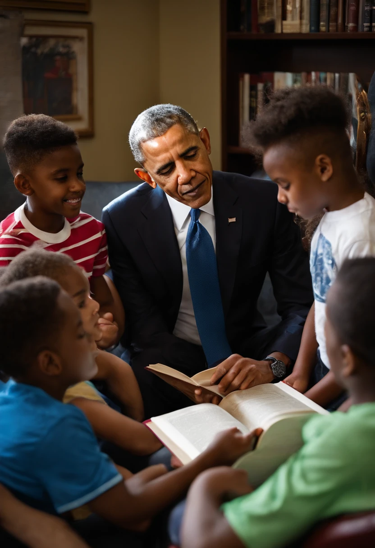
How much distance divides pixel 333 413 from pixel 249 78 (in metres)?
2.35

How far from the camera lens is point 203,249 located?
195 cm

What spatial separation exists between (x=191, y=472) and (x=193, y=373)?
79 cm

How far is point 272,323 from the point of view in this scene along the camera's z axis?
7.77ft

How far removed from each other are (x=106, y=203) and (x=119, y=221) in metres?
0.60

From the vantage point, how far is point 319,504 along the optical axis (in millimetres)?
968

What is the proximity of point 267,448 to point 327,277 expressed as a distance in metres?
0.43

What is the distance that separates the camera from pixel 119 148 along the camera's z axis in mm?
3230

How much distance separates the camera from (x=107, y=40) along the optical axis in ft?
10.0

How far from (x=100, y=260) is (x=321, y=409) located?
0.95 meters

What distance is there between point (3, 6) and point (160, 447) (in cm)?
209

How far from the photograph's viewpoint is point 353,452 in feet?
3.11

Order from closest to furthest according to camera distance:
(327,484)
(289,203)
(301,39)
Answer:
(327,484) → (289,203) → (301,39)

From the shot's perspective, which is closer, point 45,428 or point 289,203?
point 45,428

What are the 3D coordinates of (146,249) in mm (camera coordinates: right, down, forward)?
(-140, -82, 2020)

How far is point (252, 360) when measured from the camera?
1665 mm

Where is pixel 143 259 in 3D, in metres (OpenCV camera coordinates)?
(-0.15, -0.05, 2.03)

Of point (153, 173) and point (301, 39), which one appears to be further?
point (301, 39)

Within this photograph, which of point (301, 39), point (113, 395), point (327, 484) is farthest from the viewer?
point (301, 39)

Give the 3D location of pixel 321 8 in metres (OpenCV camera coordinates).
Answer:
(0.62, -1.24, 2.78)

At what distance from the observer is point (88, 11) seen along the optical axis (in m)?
2.90

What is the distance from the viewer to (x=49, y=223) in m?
1.85
